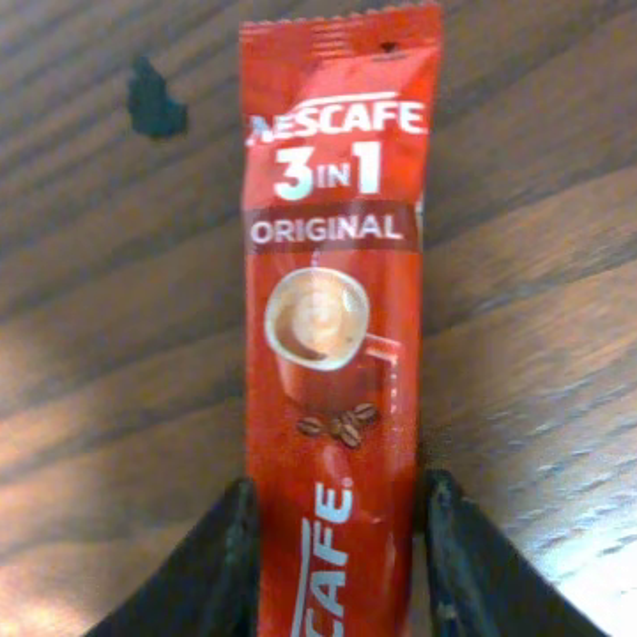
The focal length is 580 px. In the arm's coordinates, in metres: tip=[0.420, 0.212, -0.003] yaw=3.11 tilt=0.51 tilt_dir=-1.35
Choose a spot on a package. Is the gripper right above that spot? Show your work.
Package: pixel (340, 73)
Where the gripper would land: (331, 526)
Offset right in the picture ≈ 0.003 m
Offset up in the picture ≈ 0.069 m
Picture right, in the arm's axes = (cos(yaw), sin(yaw)) = (cos(3.11), sin(3.11)) = (-1.000, 0.032)
Picture up, in the arm's axes = (-sin(yaw), cos(yaw)) = (-0.032, -1.000)
Move = offset right × picture right + offset up × picture up = 0.003 × (-1.000, 0.032) + 0.069 × (-0.032, -1.000) = (-0.005, -0.069) m
New position = tip + move = (0.420, 0.212) + (-0.005, -0.069) = (0.415, 0.143) m
Distance to move = √((-0.005)² + (-0.069)²) = 0.069 m
Lined up (within 0.02 m)? 0.069 ≥ 0.02, so no
